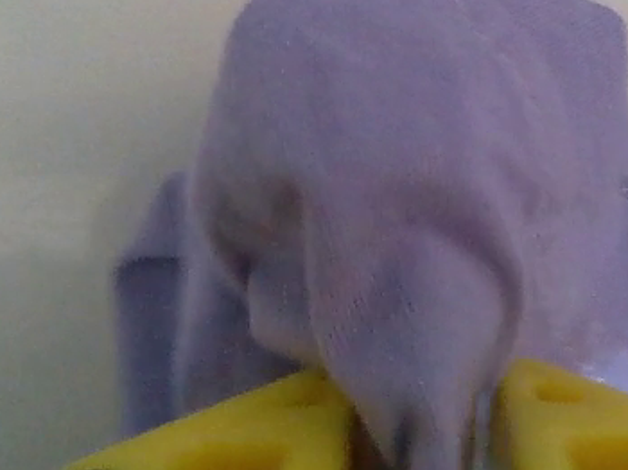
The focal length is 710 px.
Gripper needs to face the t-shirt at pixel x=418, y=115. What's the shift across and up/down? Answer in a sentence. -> The alignment correction needed for the t-shirt at pixel x=418, y=115 in the gripper's own frame is 0.002 meters to the left and 0.039 meters up.
